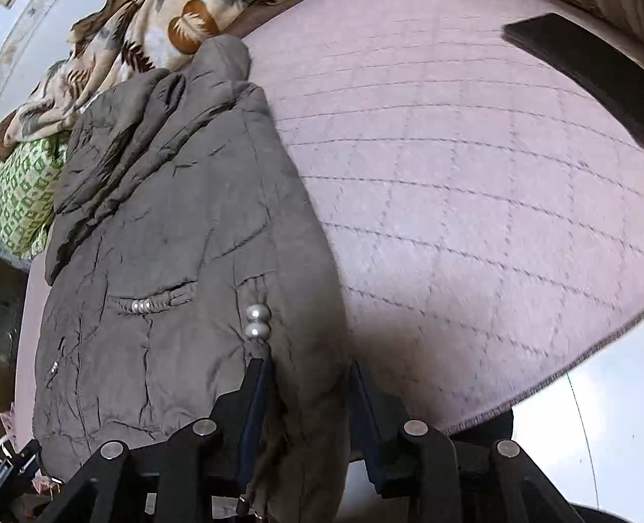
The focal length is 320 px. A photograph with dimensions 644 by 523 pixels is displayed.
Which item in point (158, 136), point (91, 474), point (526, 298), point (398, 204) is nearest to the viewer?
point (91, 474)

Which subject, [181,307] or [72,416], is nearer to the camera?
[181,307]

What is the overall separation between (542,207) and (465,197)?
43mm

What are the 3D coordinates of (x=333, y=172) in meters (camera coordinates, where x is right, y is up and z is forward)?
(0.008, 0.060, 0.209)

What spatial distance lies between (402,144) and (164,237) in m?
0.195

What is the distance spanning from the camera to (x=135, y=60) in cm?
48.3

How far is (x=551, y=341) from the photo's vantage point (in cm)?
11.4

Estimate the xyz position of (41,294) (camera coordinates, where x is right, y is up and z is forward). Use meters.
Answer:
(-0.714, -0.067, 0.562)

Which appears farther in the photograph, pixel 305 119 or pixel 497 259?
pixel 305 119

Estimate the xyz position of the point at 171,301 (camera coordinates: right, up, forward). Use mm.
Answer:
(-102, -26, 195)

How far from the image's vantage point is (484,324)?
0.132m

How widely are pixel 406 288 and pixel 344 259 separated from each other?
4.1 cm

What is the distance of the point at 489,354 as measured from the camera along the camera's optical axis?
0.419ft

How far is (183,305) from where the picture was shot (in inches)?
7.31

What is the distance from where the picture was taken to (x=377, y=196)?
18.3 centimetres

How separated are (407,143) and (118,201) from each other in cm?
37.2

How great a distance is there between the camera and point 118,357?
20.3 cm

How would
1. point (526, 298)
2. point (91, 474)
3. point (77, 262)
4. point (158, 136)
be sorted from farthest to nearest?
point (77, 262) → point (158, 136) → point (526, 298) → point (91, 474)

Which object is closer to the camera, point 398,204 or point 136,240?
point 398,204

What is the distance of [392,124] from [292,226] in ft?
0.346

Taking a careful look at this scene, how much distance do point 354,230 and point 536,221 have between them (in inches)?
4.04

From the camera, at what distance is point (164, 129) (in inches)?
12.24

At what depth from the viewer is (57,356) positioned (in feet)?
0.935
